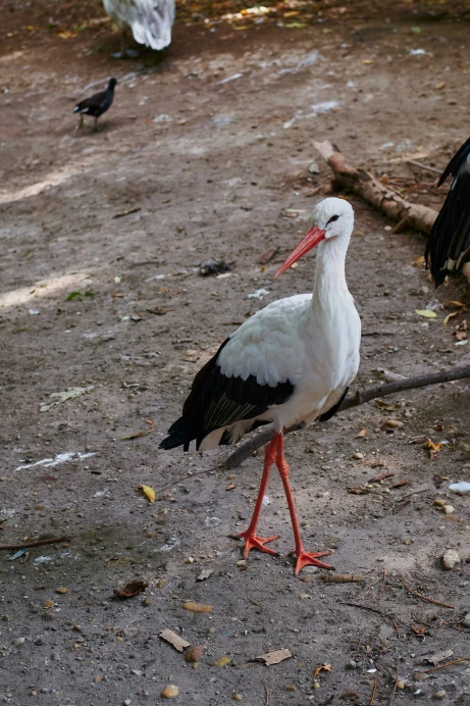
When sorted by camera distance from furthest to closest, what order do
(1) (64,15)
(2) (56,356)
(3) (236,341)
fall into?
(1) (64,15), (2) (56,356), (3) (236,341)

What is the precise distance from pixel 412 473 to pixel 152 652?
166cm

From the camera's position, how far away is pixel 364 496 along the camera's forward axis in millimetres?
4361

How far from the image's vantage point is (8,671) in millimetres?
3441

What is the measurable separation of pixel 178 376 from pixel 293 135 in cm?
415

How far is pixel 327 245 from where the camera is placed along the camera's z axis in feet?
12.2

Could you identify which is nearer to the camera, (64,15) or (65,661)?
(65,661)

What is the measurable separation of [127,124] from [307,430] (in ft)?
19.6

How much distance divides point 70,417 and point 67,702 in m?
2.13

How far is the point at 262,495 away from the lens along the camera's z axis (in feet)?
13.5

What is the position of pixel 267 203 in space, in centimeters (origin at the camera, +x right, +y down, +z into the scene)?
(28, -127, 751)

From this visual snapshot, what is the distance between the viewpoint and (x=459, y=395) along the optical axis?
16.4 ft

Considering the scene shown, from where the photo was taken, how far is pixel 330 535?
13.7ft

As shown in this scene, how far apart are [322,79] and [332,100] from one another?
67cm

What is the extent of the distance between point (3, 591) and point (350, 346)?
186cm

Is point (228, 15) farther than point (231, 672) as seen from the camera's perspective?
Yes

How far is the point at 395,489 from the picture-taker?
4.39 metres

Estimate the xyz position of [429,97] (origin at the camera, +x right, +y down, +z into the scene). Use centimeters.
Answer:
(202, -265, 916)

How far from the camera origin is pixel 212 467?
470 centimetres

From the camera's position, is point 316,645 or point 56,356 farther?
point 56,356

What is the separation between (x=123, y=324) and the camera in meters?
6.10

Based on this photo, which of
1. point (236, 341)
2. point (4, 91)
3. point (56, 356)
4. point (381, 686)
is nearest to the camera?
point (381, 686)

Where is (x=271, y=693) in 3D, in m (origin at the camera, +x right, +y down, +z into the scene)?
(0.14, 1.27, 3.31)
